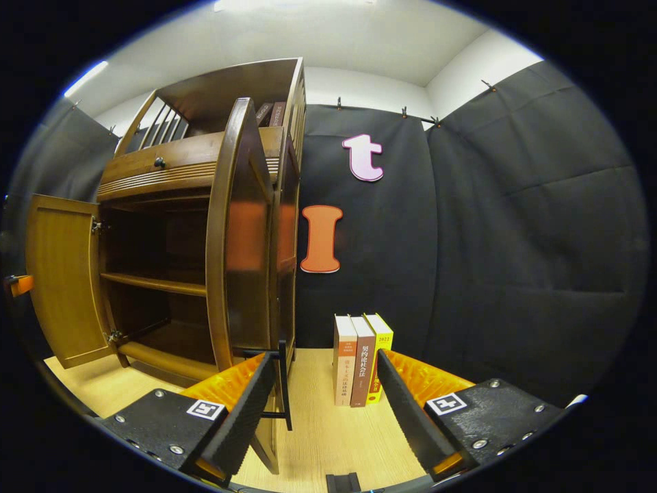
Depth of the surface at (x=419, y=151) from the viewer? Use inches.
The camera is 39.6 in from the surface at (x=419, y=151).
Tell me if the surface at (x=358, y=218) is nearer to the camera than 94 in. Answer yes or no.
Yes
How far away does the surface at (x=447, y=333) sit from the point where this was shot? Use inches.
Close to 33.4 in.
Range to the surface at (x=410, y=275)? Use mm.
About 970 mm from the camera.
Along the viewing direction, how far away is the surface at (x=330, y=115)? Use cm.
99.1 cm or so.
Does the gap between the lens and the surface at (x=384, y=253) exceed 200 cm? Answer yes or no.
No
